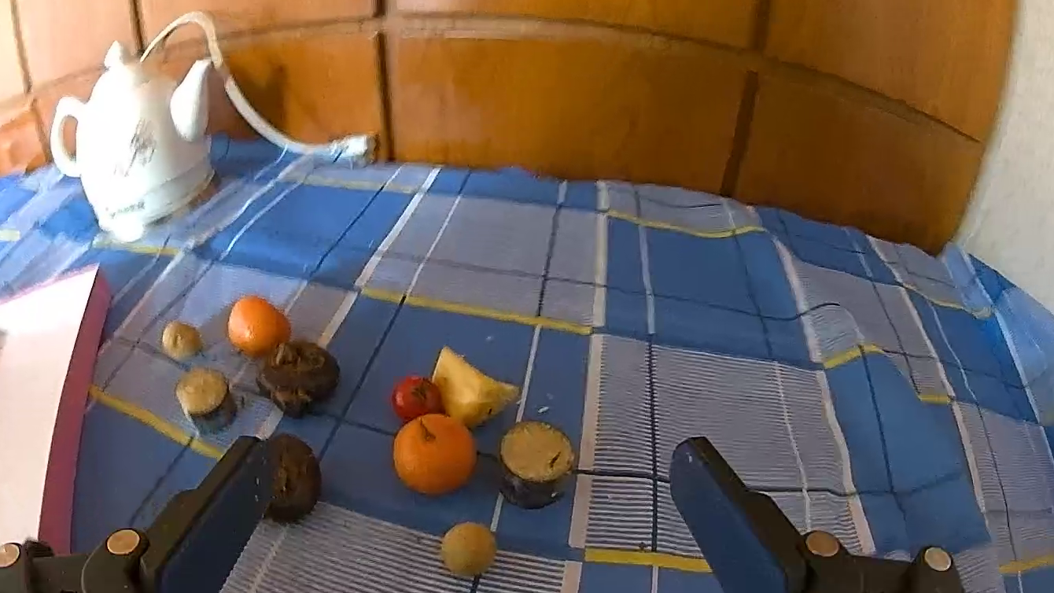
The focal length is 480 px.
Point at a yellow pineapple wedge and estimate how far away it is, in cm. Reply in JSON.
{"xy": [470, 392], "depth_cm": 24.1}
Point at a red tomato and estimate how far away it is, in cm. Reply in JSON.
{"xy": [415, 396], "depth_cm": 24.6}
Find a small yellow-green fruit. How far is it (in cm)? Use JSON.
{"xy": [468, 547], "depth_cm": 18.4}
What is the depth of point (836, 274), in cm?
36.8
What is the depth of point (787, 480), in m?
0.22
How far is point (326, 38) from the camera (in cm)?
46.7
